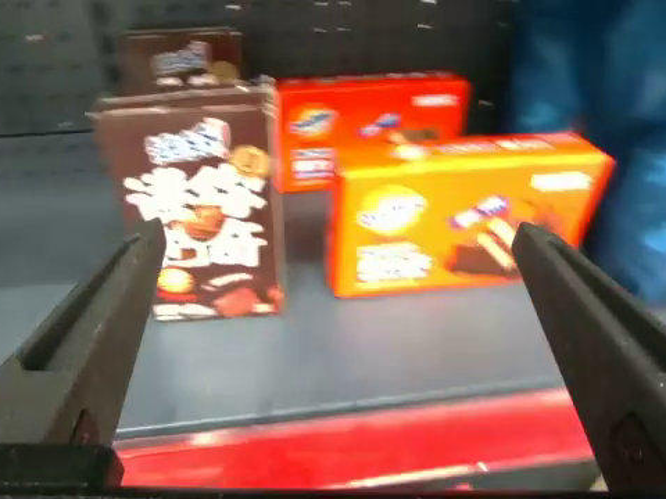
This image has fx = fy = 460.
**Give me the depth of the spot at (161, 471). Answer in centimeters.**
~24.8 cm

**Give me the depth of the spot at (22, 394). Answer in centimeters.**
~6.8 cm

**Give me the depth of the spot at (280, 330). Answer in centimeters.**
~31.3 cm

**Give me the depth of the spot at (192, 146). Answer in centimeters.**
~23.8 cm

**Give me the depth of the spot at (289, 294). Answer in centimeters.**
~34.0 cm

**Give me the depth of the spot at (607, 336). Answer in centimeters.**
~8.7 cm

